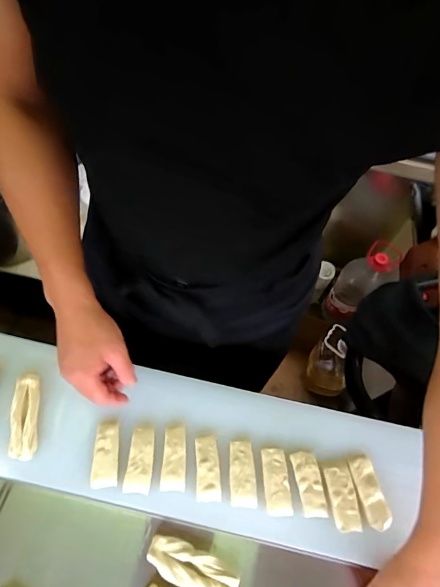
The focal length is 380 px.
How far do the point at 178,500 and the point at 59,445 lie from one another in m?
0.200

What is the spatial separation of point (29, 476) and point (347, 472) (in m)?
0.444

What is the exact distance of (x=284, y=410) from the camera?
1.939 feet

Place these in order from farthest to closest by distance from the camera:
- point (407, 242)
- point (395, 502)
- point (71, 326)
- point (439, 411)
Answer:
point (407, 242)
point (395, 502)
point (71, 326)
point (439, 411)

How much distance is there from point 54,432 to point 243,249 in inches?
16.20

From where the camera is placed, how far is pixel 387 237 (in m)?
1.275

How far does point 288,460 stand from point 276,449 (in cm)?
2.2

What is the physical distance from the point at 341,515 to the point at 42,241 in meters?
0.487

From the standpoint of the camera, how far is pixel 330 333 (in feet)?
4.087

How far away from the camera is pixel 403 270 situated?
1257 millimetres

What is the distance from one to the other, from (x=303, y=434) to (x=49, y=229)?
442 mm

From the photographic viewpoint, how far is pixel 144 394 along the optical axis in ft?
1.980

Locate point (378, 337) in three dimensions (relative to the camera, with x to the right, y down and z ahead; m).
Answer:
(0.307, 0.084, 0.747)

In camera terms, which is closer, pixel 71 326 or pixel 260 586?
pixel 71 326

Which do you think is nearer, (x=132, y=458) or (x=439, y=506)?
(x=439, y=506)

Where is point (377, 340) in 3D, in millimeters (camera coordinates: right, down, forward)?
(304, 92, 744)

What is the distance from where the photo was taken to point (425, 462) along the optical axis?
38.6 cm

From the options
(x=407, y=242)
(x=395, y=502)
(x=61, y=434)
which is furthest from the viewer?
(x=407, y=242)

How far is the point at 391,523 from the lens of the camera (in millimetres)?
489

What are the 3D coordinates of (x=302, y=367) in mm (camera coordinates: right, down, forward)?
(325, 289, 1510)

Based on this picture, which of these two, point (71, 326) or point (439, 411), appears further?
point (71, 326)

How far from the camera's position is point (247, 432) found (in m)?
0.580

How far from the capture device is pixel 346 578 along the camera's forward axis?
1.672 ft
